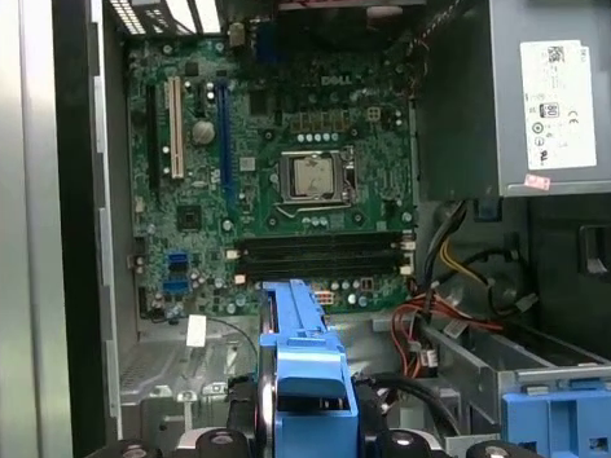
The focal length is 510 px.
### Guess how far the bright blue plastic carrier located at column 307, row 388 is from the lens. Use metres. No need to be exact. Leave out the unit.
0.13

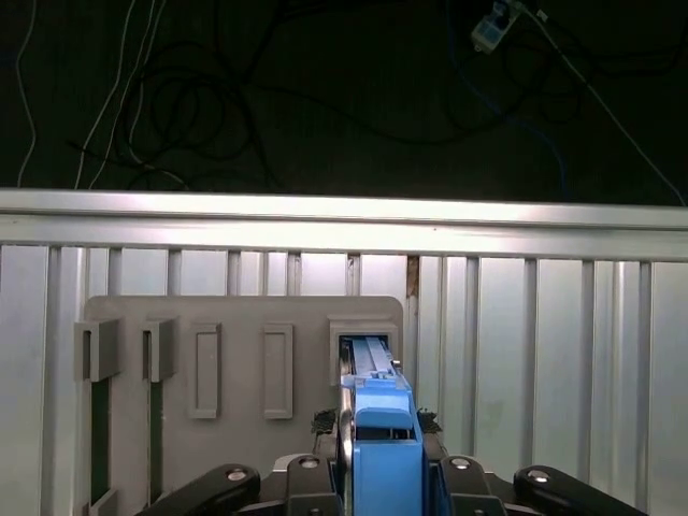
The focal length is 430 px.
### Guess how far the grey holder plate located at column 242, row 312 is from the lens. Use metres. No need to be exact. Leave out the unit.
0.27

